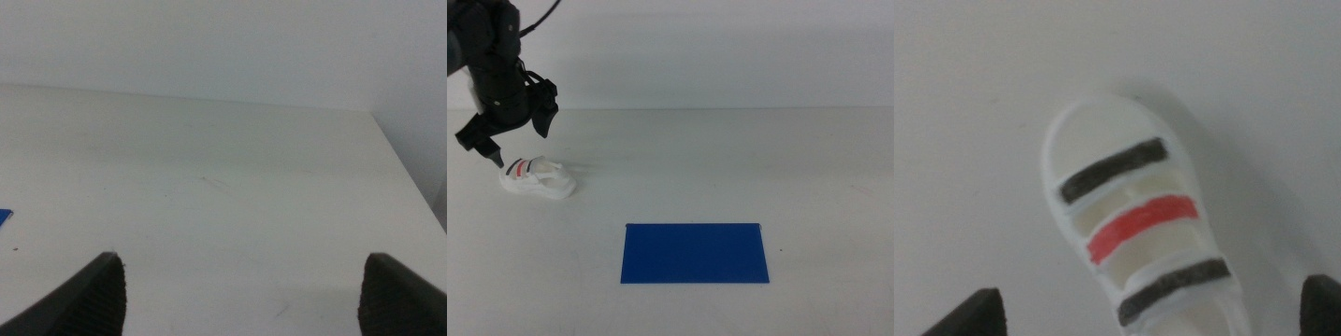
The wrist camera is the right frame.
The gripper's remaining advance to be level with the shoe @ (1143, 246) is 4.8cm.
